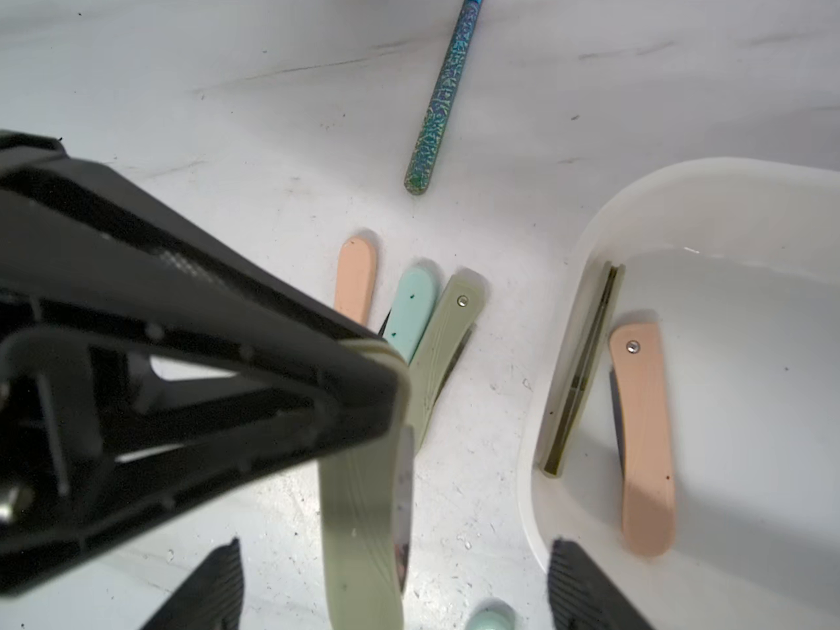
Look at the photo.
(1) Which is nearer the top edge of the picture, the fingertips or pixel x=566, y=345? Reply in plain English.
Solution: Pixel x=566, y=345 is closer to the top edge than the fingertips.
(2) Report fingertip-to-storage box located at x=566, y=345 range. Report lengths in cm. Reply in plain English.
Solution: Straight-line range from the fingertips to the storage box located at x=566, y=345: 11 cm.
